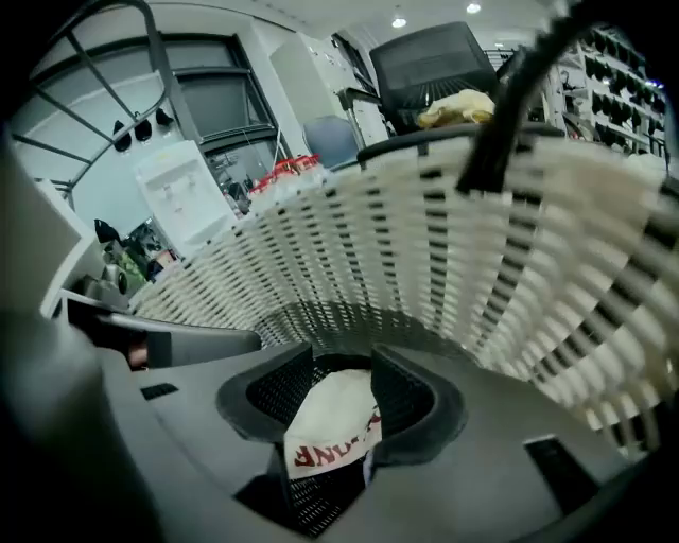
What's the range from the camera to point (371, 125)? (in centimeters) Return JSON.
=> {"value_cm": 163.1}
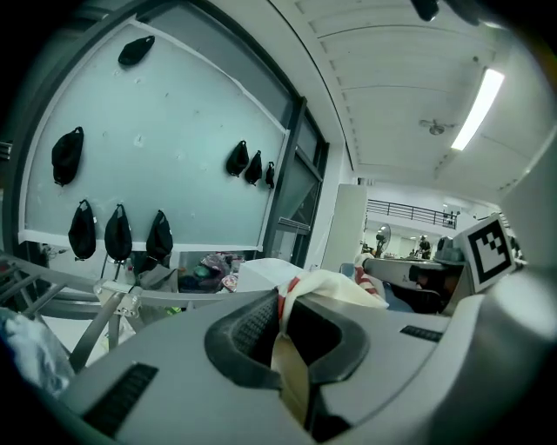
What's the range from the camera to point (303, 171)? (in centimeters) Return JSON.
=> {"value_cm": 158.4}
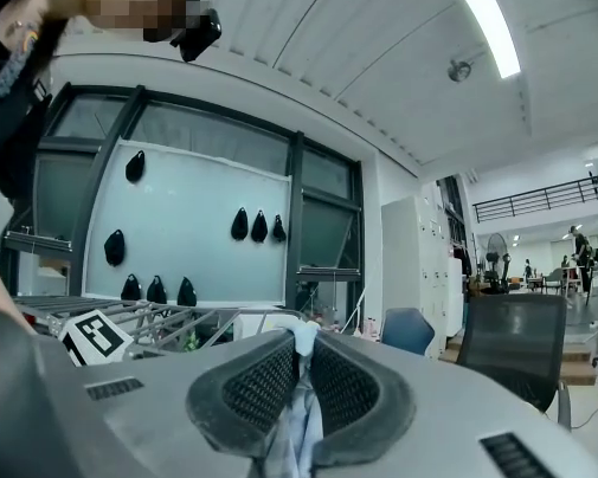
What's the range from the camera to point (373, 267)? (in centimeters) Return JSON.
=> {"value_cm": 184.6}
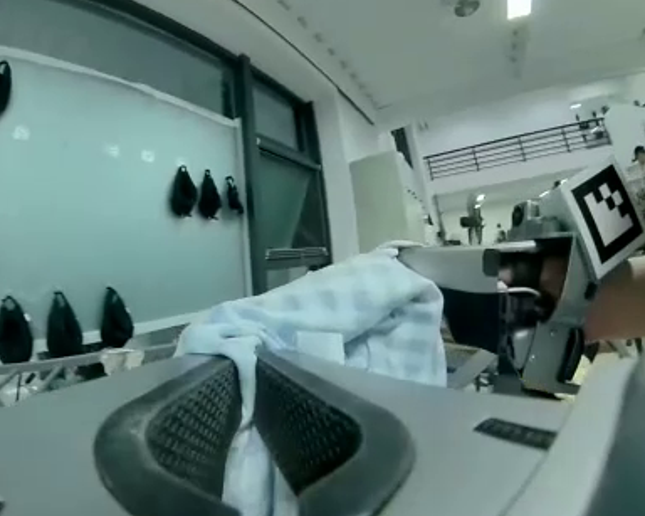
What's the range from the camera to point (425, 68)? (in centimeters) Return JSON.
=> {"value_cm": 229.9}
